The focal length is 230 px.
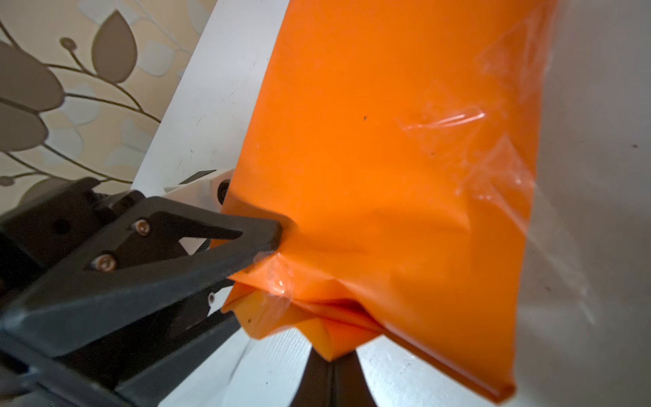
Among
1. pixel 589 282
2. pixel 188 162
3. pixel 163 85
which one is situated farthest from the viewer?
pixel 163 85

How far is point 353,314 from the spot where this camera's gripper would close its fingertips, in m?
0.017

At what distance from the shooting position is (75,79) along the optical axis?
387 mm

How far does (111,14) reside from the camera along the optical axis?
38.9 centimetres

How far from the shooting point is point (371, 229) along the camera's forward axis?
0.083 meters

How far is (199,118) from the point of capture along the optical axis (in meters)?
0.352

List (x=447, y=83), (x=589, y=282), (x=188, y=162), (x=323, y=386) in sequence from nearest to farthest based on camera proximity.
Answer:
(x=323, y=386), (x=447, y=83), (x=589, y=282), (x=188, y=162)

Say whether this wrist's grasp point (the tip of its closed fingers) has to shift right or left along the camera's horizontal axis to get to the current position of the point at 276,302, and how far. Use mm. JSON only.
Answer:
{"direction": "left", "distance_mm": 23}

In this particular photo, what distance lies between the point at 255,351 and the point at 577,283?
0.705 ft

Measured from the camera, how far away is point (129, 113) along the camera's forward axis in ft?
1.480

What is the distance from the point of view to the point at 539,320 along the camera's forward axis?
0.359ft

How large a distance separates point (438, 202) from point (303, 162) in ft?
0.199

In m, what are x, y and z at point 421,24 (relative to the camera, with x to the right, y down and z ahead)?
(0.035, -0.064, 0.090)

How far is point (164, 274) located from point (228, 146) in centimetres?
24.0

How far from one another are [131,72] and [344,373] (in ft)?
1.963

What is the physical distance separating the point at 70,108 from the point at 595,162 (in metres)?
0.663

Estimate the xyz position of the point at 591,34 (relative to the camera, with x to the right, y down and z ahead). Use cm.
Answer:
(14.1, -8.4, 12.4)

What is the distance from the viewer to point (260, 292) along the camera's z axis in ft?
0.326

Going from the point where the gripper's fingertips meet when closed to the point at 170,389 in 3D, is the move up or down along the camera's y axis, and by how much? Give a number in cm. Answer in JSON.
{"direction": "down", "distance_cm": 2.7}

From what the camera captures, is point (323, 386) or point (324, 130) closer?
point (323, 386)

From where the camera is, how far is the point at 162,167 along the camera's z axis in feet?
1.243

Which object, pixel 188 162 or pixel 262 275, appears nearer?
pixel 262 275

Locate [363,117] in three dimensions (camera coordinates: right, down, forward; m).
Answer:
(0.013, -0.032, 0.096)

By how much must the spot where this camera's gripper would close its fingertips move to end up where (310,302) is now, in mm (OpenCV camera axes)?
(-8, -12, -3)

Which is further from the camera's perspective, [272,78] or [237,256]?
[272,78]

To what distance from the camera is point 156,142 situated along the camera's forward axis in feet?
1.377

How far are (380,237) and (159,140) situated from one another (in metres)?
0.489
